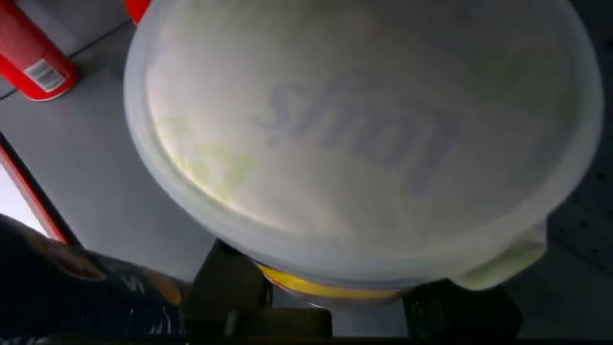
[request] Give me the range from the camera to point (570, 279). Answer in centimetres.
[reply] 25.3
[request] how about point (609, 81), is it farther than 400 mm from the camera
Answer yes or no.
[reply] No
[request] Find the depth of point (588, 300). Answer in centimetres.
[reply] 24.6
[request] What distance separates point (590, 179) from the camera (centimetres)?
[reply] 21.2
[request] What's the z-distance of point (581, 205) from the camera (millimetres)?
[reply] 229
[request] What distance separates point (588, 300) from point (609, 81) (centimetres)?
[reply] 17.7
